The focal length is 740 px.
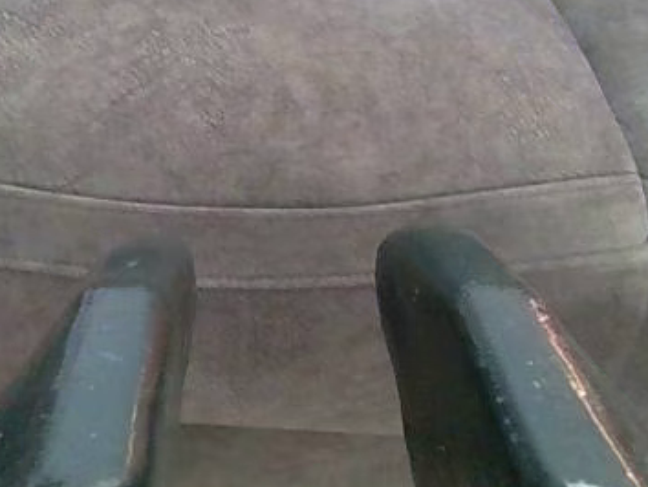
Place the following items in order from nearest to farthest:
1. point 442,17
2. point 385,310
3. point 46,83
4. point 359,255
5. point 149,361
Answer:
point 149,361 < point 385,310 < point 46,83 < point 359,255 < point 442,17

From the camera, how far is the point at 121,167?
334mm

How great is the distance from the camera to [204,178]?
343mm

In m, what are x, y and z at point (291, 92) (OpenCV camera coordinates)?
(-0.016, -0.075, 0.360)

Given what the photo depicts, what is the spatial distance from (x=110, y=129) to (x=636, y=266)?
27.7 centimetres

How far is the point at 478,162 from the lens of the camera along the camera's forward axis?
380 mm

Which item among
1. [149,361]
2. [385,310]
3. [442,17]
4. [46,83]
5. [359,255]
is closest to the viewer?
[149,361]

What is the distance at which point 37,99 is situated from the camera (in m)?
0.327

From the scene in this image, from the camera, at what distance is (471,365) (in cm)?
7.1

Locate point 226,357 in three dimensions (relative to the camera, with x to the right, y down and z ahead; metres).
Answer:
(-0.052, 0.059, 0.388)

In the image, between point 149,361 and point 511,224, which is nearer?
point 149,361

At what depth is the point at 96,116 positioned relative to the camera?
0.332 m

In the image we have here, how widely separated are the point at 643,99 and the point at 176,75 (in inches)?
10.58

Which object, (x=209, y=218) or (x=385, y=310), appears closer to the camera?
(x=385, y=310)

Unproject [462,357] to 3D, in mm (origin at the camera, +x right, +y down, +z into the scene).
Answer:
(13, 11, 73)

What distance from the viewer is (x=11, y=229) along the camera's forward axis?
32.9cm

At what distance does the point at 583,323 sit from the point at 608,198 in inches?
2.63

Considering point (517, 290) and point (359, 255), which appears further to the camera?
point (359, 255)

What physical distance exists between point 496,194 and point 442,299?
1.023 ft

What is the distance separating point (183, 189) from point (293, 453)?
20.5 cm

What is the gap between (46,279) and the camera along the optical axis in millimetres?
343

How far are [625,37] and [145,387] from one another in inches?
19.01

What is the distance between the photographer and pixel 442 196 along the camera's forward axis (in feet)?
1.222
